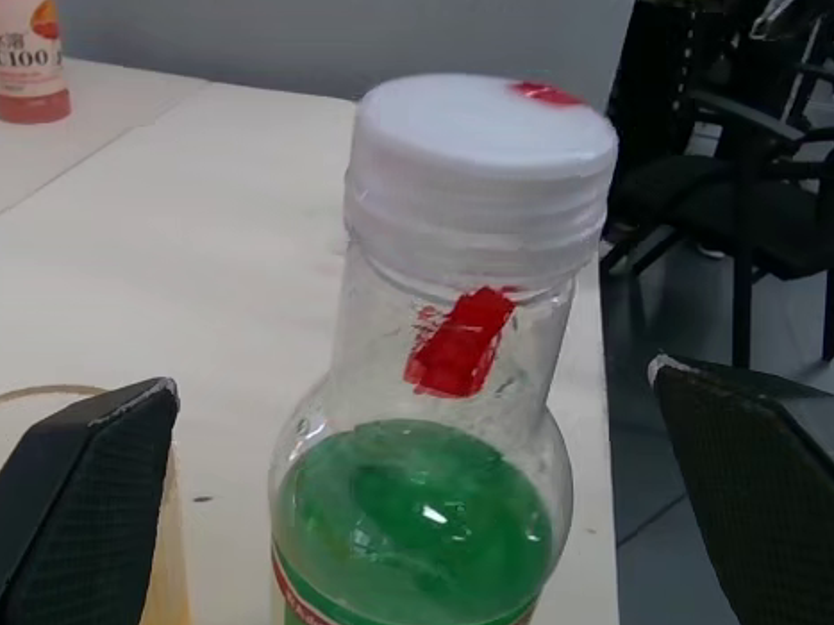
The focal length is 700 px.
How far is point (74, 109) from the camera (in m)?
0.624
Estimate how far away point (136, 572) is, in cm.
8.0
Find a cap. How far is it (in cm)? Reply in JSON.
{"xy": [477, 174], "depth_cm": 9.1}
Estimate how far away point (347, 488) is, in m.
0.133
